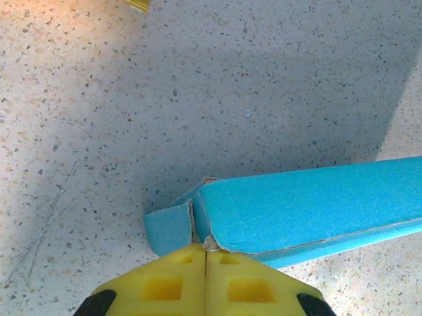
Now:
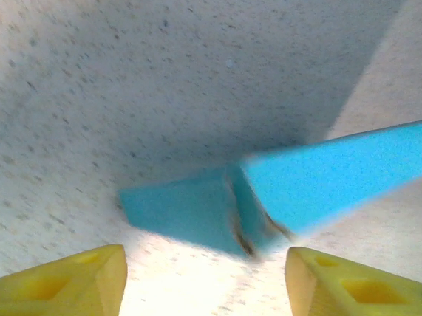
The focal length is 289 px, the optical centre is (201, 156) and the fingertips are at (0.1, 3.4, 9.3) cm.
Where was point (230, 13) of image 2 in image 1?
[239, 62]
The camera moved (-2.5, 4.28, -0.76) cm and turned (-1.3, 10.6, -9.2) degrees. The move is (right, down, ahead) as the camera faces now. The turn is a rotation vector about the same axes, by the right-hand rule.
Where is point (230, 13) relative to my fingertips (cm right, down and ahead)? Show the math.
In image 1: (239, 62)
Lens distortion: small
Corrected for the turn = (239, 62) rotated by (1.3, -10.6, 9.2) degrees = (201, 59)
Disparity in y = 59 - 13 = 46 px
Pixels from centre = 59 - 156 = -97 px
Depth = (focal length * move down - pixels from centre * move ahead) / disparity = (289 * 4.28 - (-97) * (-0.76)) / 46 = (1236.92 - 73.72) / 46 = 1163.2 / 46 = 25.3 cm
Right of the camera = (x - centre x) * depth / focal length = (230 - 201) * 25.3 / 289 = 2.5 cm
Down from the camera = (y - centre y) * depth / focal length = (13 - 156) * 25.3 / 289 = -12.5 cm
Offset = (right, down, depth) - fingertips = (2.5, -12.5, 25.3) - (0.1, 3.4, 9.3) = (2.4, -15.9, 16.0) cm
Between the fingers? no
